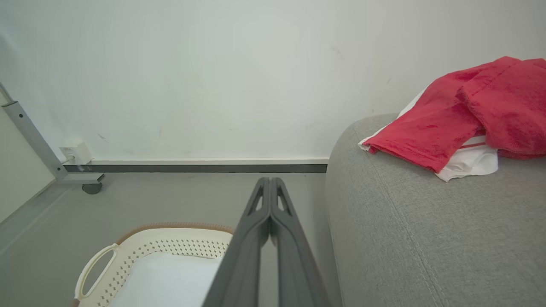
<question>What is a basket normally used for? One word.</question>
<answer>Storage</answer>
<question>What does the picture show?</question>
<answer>A gripper points into a room with a white wall, a cream basket on the grey floor, and a red and white garment on a grey upholstered piece of furniture.</answer>
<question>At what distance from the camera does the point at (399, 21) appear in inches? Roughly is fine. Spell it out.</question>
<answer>Twenty inches.</answer>
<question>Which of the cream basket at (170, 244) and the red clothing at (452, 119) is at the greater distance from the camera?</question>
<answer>The cream basket.</answer>
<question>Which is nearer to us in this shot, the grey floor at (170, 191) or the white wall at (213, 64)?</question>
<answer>The white wall.</answer>
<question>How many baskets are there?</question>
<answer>There is one basket.</answer>
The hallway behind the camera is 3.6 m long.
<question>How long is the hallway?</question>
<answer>The hallway is 3.6 m long.</answer>
